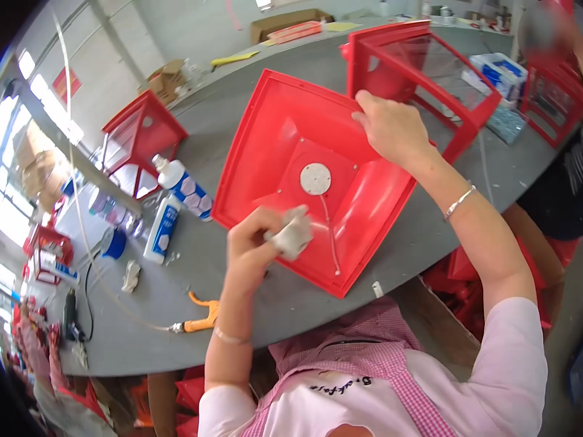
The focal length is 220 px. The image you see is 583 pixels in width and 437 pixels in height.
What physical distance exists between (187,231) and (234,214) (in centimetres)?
19.6

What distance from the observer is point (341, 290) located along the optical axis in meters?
0.36

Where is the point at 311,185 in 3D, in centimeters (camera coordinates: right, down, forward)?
(3.6, -5.9, 39.7)

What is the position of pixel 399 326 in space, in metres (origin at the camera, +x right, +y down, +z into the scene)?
(0.249, 0.257, 0.435)

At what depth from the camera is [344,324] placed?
0.54 m

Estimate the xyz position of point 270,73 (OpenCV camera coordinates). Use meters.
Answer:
(-0.041, -0.241, 0.315)

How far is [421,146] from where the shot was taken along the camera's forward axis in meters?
0.22

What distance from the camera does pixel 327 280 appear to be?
376mm

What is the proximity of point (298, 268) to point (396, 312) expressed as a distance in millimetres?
295

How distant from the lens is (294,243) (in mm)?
269

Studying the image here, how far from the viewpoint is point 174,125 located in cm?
75.4

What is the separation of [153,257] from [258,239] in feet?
1.27

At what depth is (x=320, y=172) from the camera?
386 mm

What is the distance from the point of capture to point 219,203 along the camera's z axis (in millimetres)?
417

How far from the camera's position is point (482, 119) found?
0.25 m
